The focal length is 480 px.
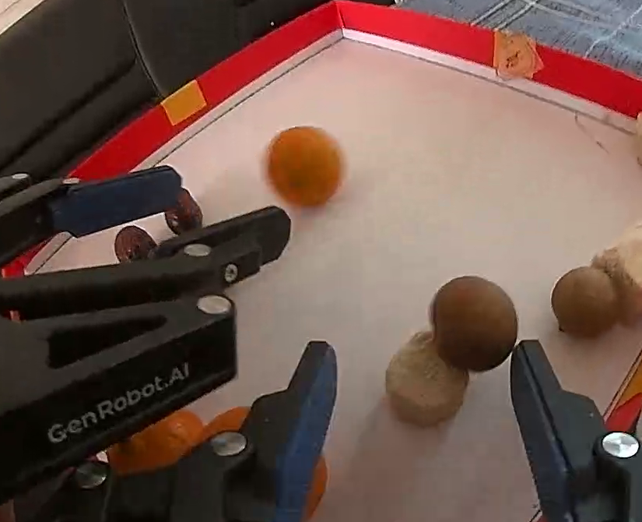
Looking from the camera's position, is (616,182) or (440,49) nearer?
(616,182)

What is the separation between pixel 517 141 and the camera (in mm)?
194

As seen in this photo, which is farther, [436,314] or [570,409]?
[436,314]

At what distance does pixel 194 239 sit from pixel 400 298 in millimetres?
73

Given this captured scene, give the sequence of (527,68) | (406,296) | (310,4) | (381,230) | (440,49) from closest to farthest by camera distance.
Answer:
1. (406,296)
2. (381,230)
3. (527,68)
4. (440,49)
5. (310,4)

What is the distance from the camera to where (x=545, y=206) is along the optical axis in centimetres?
16.8

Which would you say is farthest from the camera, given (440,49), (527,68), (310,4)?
(310,4)

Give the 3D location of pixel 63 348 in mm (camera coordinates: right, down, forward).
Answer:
(-52, 17, 84)

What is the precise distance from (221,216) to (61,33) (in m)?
0.80

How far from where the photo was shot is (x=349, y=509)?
123mm

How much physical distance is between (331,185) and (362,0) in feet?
2.85

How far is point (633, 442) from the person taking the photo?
6.7cm

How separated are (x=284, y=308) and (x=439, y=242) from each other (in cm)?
6.2

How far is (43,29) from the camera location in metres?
0.73

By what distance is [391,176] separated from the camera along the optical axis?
20.2cm

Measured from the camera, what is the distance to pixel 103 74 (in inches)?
30.81

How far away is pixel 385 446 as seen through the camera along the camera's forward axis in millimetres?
132

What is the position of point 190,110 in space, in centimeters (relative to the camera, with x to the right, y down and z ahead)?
(-7.8, -8.4, 26.1)

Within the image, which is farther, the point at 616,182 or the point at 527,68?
the point at 527,68

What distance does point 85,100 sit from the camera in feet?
2.58

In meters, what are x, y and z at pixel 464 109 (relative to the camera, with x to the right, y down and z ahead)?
(0.068, -0.074, 0.218)

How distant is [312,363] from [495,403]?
59 mm

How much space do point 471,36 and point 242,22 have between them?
74.1 centimetres
